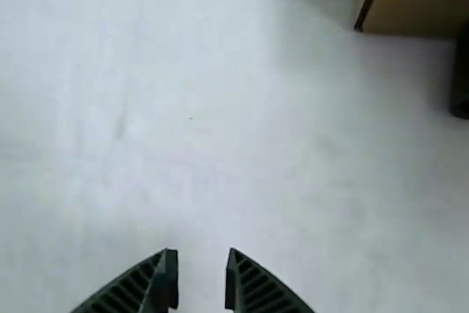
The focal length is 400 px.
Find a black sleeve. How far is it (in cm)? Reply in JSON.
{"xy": [465, 81], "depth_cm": 15.6}
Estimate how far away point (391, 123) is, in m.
0.169
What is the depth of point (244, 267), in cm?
12.4
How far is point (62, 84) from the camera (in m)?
0.188
